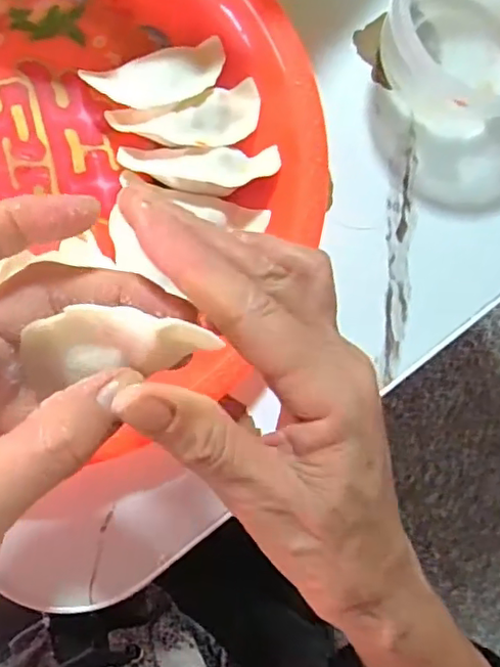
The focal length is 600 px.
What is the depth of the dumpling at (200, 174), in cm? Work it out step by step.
Opposite edges: (119, 165), (281, 164)
Actual size ~ 8.2 cm
Size in the image = sqrt((281 - 119)**2 + (165 - 164)**2) = 162 px
Distance from the camera = focal length * actual size / size in the image = 600 * 8.2 / 162 = 30.4 cm
